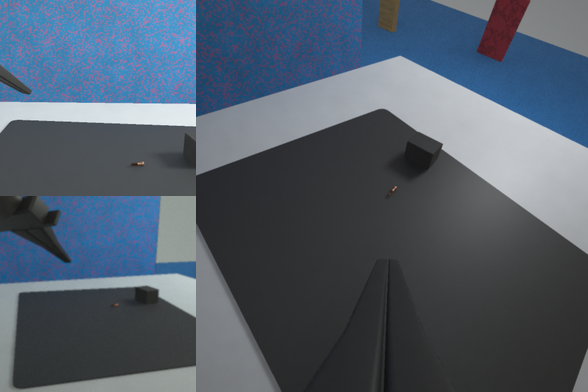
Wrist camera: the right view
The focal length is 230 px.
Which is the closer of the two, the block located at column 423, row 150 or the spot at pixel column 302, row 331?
The spot at pixel column 302, row 331.
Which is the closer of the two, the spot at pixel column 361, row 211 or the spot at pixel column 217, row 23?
The spot at pixel column 361, row 211.
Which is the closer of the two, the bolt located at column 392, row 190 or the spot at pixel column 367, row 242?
The spot at pixel column 367, row 242.
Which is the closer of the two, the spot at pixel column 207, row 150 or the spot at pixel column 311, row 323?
The spot at pixel column 311, row 323.
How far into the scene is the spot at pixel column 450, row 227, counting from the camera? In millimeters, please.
Around 308 millimeters.
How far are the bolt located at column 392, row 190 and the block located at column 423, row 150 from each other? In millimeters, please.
Around 82 millimeters.
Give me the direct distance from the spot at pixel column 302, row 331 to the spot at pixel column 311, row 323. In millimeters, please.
Around 9 millimeters.
